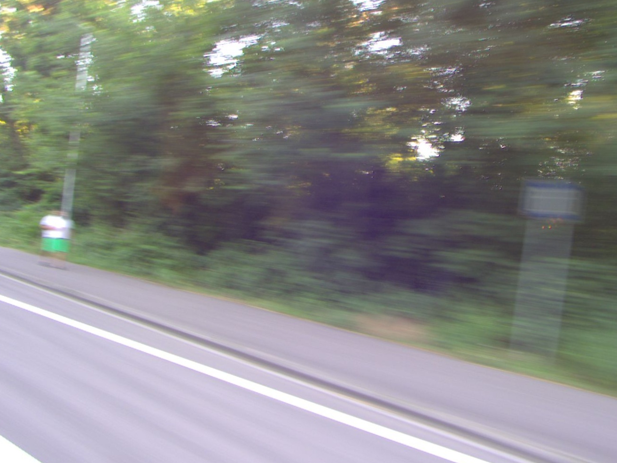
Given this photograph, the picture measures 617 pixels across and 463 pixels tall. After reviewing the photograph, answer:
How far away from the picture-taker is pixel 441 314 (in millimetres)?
9396

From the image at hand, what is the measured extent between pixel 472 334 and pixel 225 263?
790 cm

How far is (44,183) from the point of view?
107ft

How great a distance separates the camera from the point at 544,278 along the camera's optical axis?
7.58 m

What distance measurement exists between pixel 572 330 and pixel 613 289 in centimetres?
112

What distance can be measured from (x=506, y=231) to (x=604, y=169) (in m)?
2.00

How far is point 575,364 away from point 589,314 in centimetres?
91

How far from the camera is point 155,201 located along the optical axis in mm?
16316

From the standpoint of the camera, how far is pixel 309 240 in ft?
36.3

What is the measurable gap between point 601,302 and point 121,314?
8.70m

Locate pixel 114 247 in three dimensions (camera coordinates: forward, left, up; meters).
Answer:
(18.16, 7.31, -0.59)

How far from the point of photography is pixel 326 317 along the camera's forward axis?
988cm

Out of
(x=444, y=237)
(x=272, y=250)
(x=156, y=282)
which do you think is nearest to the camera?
(x=444, y=237)

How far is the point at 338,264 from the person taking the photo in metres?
10.9

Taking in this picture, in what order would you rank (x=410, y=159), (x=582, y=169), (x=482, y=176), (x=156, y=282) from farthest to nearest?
(x=156, y=282)
(x=482, y=176)
(x=410, y=159)
(x=582, y=169)

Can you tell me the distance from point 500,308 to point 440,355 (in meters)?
2.32

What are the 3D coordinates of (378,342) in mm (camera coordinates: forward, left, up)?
(8254, -1283, -1949)

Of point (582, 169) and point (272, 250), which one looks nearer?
point (582, 169)

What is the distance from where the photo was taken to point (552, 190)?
24.9ft

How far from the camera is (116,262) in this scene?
1628 centimetres

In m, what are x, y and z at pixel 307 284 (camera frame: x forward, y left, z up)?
(11.05, 0.02, -1.22)

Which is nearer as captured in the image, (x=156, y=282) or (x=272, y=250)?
(x=156, y=282)

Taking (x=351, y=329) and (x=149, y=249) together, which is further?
(x=149, y=249)
